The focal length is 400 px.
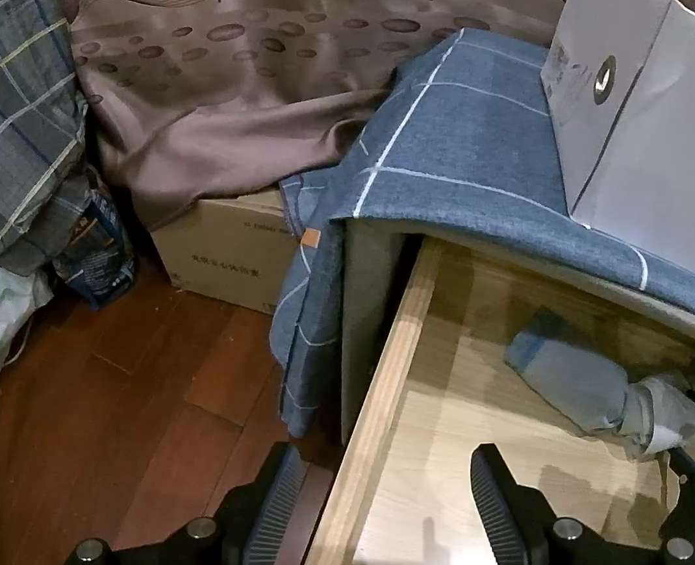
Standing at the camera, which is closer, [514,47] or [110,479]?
[514,47]

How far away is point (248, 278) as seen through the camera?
594 mm

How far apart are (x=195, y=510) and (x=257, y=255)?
1.198 ft

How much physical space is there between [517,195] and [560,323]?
0.13 metres

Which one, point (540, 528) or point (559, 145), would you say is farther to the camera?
point (559, 145)

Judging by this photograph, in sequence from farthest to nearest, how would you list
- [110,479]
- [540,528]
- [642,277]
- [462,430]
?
[110,479] > [462,430] > [642,277] > [540,528]

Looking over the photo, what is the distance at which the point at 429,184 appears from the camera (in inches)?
6.51

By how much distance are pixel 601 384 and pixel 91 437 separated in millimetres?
677

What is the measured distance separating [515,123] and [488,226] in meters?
0.12

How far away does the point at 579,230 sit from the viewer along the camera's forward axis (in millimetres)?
151

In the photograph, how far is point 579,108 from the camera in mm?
171

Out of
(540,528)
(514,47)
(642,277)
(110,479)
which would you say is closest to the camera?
(540,528)

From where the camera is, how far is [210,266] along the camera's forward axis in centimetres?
60.2

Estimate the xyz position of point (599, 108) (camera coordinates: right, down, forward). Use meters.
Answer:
(0.107, -0.082, 0.139)

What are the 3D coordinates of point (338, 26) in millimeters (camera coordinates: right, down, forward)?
(-18, -322, 424)

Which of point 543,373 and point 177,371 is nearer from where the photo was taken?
point 543,373

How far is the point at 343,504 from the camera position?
0.14m

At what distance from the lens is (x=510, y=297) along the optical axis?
301mm

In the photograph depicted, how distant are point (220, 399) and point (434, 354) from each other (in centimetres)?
40.9

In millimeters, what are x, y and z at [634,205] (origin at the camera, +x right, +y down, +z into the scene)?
(122, -39, 139)

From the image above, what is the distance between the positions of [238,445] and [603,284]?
0.52 m

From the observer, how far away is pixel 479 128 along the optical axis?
0.21 metres

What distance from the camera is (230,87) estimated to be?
0.53 metres
